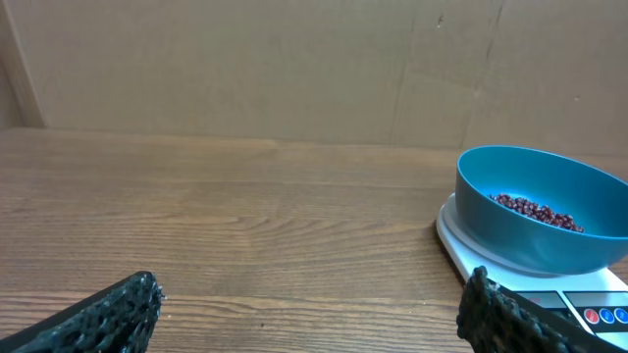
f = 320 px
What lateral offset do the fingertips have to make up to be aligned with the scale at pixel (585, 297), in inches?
Right 9.8 inches
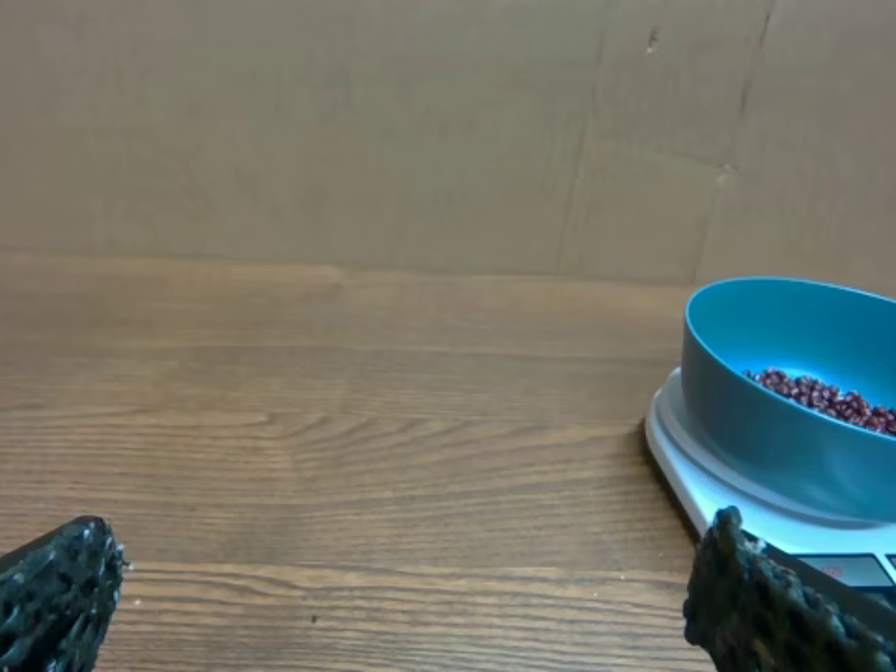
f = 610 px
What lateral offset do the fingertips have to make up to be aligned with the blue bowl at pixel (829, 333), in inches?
Right 10.3 inches
